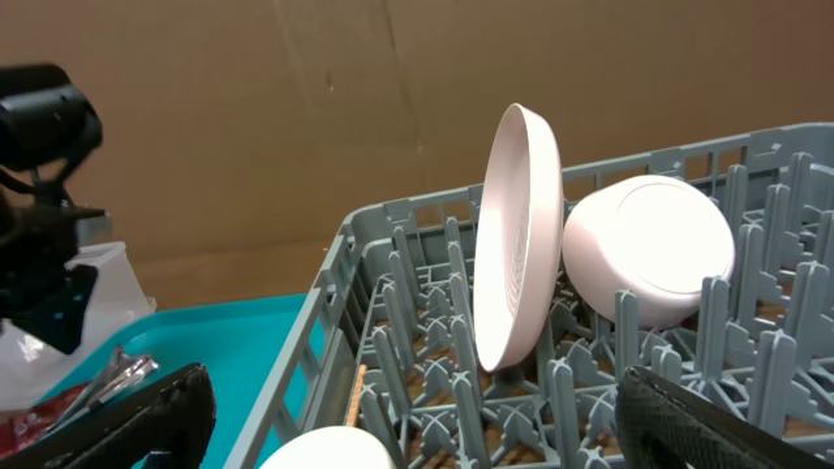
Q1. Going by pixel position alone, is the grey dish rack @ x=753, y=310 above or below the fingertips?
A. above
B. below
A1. A

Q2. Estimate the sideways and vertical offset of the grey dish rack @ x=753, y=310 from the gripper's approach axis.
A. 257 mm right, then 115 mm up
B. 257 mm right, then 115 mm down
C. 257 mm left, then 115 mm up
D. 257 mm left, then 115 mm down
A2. B

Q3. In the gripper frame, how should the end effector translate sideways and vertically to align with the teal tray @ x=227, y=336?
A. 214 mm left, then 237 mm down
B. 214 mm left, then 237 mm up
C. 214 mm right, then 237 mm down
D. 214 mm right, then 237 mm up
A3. A

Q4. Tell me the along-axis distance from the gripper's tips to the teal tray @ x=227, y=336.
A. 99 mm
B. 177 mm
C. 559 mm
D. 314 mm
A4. D

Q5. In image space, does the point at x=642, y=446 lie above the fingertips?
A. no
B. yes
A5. A

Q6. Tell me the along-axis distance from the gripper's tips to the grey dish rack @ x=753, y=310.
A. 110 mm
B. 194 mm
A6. B

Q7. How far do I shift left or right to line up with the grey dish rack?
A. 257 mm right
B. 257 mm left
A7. A

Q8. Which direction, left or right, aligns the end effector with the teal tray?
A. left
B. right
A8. A

